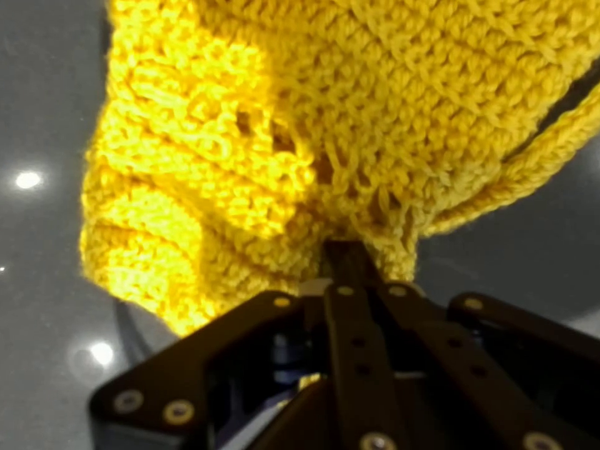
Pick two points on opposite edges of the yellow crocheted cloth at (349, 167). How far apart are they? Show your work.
Physical size ≈ 17.2 cm
Endpoints: (88, 167), (559, 167)
Size in the image = 559 − 88 = 471 px
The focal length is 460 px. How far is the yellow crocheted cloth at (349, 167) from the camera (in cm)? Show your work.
Distance from the camera = focal length × physical size / size in the image = 460 × 17.2 / 471 = 16.8 cm
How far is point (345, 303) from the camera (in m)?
0.119
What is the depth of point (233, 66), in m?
0.161
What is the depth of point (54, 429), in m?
0.257
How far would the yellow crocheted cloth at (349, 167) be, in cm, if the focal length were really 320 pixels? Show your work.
Distance from the camera = focal length × physical size / size in the image = 320 × 17.2 / 471 = 11.7 cm
